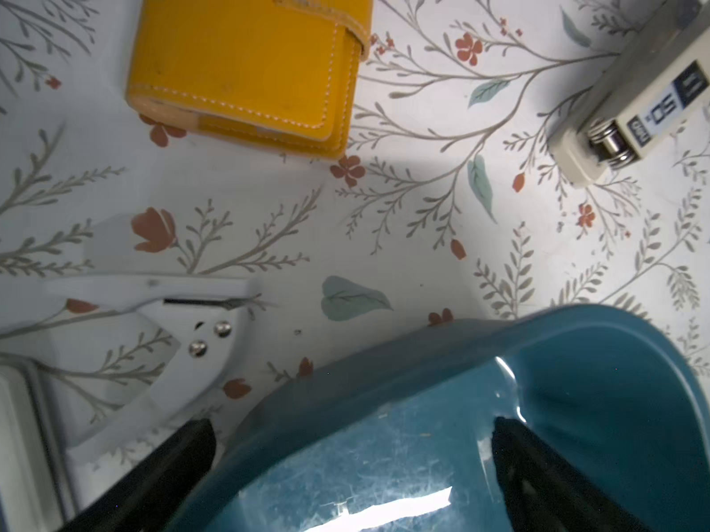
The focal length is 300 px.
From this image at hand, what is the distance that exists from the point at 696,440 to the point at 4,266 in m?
0.24

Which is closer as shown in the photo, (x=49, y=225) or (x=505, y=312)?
(x=49, y=225)

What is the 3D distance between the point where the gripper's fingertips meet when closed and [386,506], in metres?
0.06

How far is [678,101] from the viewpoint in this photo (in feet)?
0.44

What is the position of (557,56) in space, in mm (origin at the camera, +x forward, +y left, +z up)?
(166, -110, 108)

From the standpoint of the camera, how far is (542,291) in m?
0.16

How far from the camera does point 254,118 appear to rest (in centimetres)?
10.3

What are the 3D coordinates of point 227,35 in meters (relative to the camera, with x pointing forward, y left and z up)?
(0.101, 0.043, 0.074)

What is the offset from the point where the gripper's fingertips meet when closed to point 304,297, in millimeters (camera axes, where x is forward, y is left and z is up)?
(28, 19, 38)

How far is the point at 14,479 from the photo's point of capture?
8.5 cm

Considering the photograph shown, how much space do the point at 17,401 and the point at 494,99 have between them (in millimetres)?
218

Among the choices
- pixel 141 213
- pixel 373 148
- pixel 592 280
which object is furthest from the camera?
pixel 592 280

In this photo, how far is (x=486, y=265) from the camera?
0.15 metres

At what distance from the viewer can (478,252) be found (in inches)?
5.80

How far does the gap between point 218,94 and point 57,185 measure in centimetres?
6.4

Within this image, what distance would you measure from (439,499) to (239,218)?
143 mm

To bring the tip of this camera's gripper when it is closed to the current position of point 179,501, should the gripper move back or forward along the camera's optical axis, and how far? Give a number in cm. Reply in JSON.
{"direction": "back", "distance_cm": 1.7}

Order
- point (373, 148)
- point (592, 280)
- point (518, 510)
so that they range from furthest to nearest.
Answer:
1. point (592, 280)
2. point (373, 148)
3. point (518, 510)

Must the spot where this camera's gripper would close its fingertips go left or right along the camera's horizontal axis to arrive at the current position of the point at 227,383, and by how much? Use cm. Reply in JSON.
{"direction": "left", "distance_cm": 4.7}

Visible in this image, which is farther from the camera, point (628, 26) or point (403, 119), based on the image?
point (628, 26)

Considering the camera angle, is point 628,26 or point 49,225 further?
point 628,26

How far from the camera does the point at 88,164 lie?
0.342ft

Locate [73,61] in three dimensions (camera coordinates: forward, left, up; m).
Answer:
(0.104, 0.101, 0.068)

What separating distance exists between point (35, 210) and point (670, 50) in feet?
0.89

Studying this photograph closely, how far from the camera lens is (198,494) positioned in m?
0.06

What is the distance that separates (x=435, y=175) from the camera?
0.14 metres

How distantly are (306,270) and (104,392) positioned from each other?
82 mm
